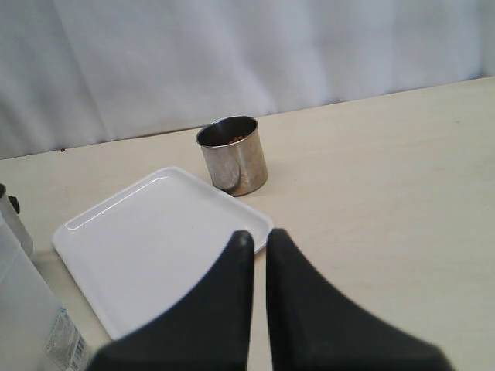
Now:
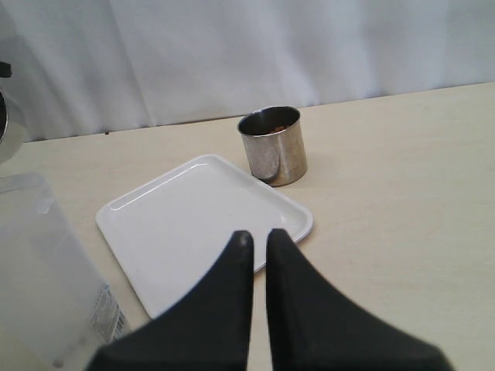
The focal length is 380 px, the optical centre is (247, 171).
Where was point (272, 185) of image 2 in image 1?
[234, 194]
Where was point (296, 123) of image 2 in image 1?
[254, 132]
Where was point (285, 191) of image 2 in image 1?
[246, 200]
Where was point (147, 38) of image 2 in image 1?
[100, 52]
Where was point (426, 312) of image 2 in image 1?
[384, 309]
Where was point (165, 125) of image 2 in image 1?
[123, 139]
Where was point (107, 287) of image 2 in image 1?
[64, 310]
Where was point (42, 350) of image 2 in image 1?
out of view
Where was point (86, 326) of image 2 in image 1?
[42, 353]
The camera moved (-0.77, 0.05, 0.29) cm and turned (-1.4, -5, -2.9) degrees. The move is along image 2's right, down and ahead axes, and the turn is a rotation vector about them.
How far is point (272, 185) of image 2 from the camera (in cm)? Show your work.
Match in image 1: (234, 194)
Lens distortion: small
Without the rotation = (234, 194) rotated by (1.4, 5, 2.9) degrees = (266, 185)
Parallax in x = 266 - 272 = -6 px, too small to triangulate
Depth ≈ 49.5 cm
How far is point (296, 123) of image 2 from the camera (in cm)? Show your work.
Match in image 1: (254, 132)
Lens distortion: small
Without the rotation = (254, 132) rotated by (1.4, 5, 2.9) degrees = (290, 124)
Parallax in x = 290 - 296 = -6 px, too small to triangulate
Depth ≈ 46.5 cm
